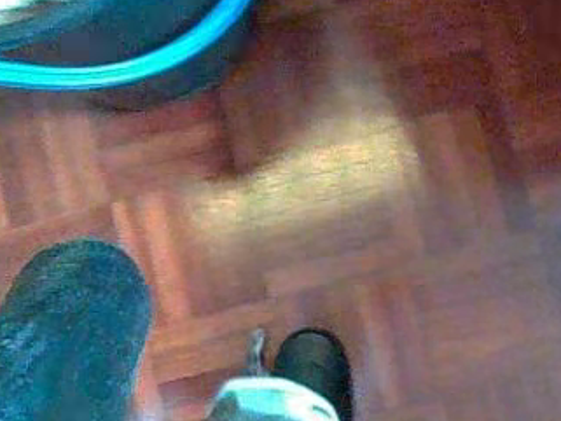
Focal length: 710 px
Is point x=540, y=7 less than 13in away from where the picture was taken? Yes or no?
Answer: no
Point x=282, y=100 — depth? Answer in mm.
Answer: 659
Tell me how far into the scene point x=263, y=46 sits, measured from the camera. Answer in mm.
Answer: 660
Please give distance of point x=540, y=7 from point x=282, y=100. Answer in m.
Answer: 0.25
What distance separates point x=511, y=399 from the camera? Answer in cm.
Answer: 61
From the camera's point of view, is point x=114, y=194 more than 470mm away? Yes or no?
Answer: yes
